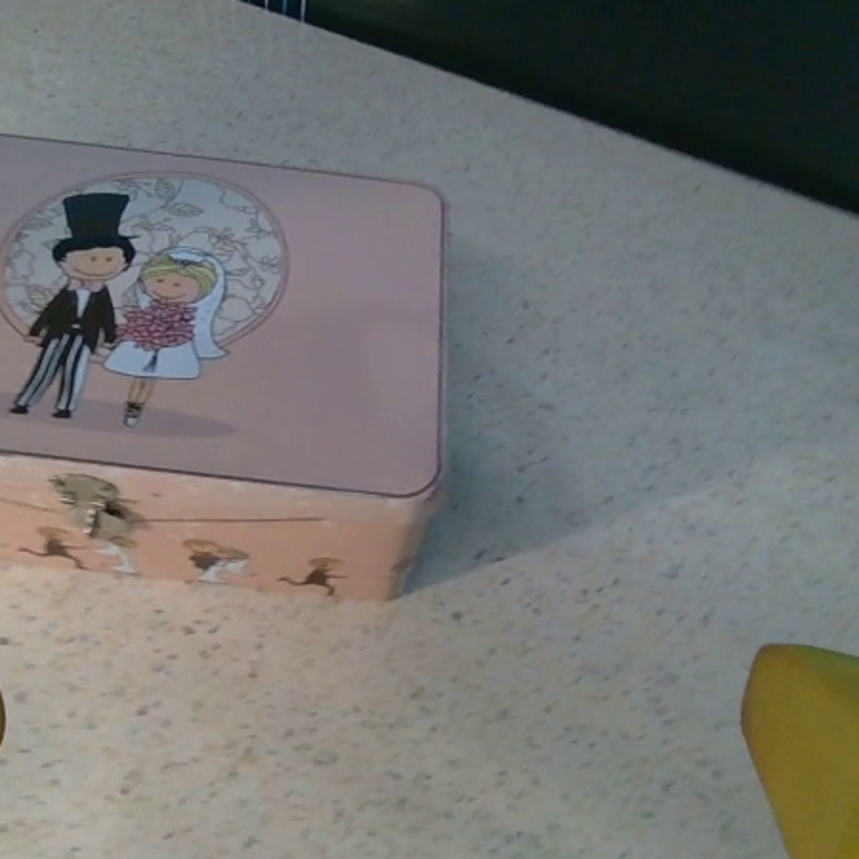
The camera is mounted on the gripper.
Projected onto the approach axis, the distance from the fingertips to the tin at (224, 325) comes to eight inches.
The lateral correction needed for the tin at (224, 325) is to the left.
